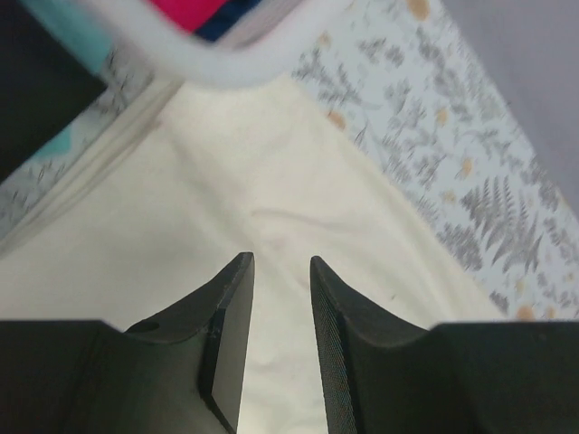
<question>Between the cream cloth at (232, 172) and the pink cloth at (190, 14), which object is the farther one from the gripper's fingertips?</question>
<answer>the pink cloth</answer>
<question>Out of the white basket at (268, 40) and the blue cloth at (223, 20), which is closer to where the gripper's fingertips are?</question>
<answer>the white basket</answer>
